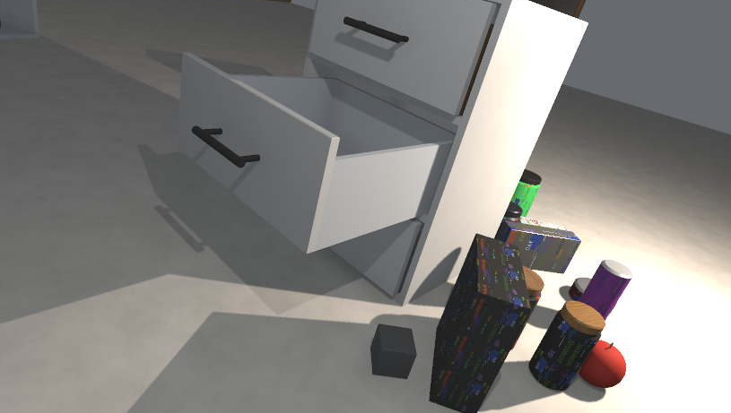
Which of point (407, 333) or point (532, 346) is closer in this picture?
point (407, 333)

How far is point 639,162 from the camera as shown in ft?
7.30

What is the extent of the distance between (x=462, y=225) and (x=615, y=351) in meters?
0.30

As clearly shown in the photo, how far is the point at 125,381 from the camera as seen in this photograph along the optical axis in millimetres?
508

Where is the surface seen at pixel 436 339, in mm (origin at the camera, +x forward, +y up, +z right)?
(687, -205, 110)

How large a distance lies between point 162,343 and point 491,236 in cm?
63.1

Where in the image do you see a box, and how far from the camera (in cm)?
[541, 245], 94.6 cm

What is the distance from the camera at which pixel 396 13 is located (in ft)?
2.09

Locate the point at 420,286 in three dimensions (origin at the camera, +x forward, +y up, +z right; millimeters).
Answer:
(764, -137, 94)

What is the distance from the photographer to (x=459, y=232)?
2.548 feet

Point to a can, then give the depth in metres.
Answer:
(606, 287), 0.768 metres

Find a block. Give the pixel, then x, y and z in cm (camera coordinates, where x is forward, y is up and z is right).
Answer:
(393, 351), at (58.5, -19.1, 3.7)

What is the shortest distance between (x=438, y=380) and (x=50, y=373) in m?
0.45

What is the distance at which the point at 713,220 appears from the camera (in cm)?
163.9

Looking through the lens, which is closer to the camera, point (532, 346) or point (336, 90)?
point (532, 346)

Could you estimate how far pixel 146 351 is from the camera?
55.0cm

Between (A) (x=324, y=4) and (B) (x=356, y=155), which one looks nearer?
(B) (x=356, y=155)

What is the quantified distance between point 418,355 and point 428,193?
0.786 feet

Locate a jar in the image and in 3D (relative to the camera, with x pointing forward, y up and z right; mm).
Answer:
(566, 345), at (623, -195, 282)

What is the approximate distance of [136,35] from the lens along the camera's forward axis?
2015 millimetres

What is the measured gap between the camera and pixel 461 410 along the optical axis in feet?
1.91
